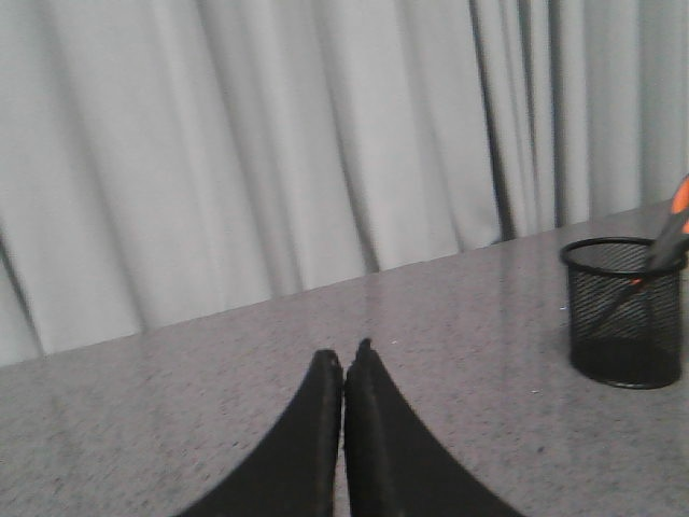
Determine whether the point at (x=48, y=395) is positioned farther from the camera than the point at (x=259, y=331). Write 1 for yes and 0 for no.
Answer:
0
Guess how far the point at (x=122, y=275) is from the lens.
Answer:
59.7 cm
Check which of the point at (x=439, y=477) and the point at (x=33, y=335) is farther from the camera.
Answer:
the point at (x=33, y=335)
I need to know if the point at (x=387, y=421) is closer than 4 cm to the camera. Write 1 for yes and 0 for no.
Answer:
0
